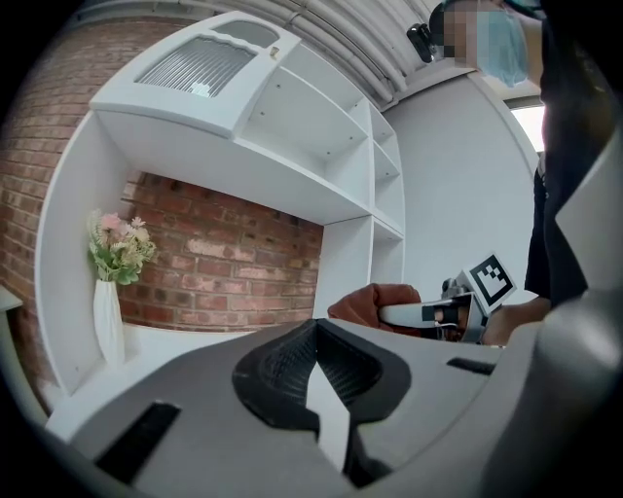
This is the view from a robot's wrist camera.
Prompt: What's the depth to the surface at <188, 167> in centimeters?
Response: 27 centimeters

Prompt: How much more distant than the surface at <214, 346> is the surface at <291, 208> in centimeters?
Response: 43 centimeters

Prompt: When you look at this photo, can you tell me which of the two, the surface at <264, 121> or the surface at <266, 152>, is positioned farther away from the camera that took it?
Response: the surface at <264, 121>

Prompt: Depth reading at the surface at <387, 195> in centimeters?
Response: 69 centimeters

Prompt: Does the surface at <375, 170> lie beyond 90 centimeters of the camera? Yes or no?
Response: no

